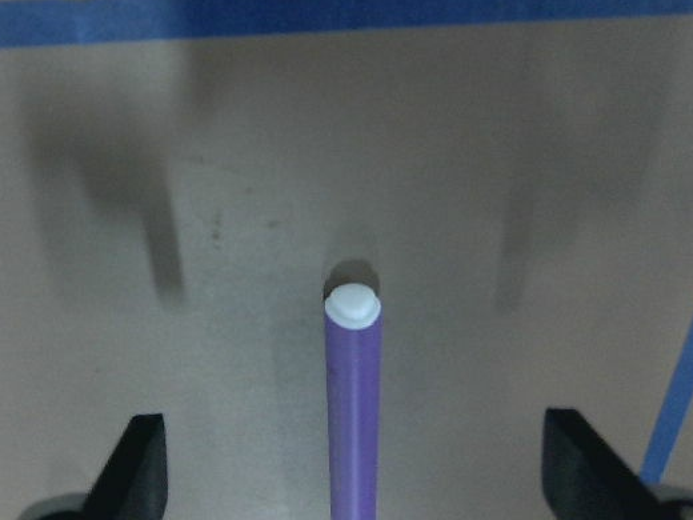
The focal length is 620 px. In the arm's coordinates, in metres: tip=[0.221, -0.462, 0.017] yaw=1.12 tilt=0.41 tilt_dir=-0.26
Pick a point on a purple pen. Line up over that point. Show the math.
Purple pen: at (353, 307)
Spot straight below the gripper: (339, 372)
Offset right in the picture ~ 0.004 m
Offset up in the picture ~ 0.022 m
Picture right, in the arm's axes = (cos(yaw), sin(yaw)) = (cos(1.12), sin(1.12)) = (0.436, 0.900)
Picture up, in the arm's axes = (-sin(yaw), cos(yaw)) = (-0.900, 0.436)
Move = offset right * picture right + offset up * picture up = 0.004 * (0.436, 0.900) + 0.022 * (-0.900, 0.436) = (-0.018, 0.013) m
New position = tip + move = (0.221, -0.462) + (-0.018, 0.013) = (0.203, -0.449) m
Distance to move = sqrt((-0.018)**2 + 0.013**2) = 0.022 m
Lined up to begin with (within 0.02 m)? 0.022 >= 0.02, so no
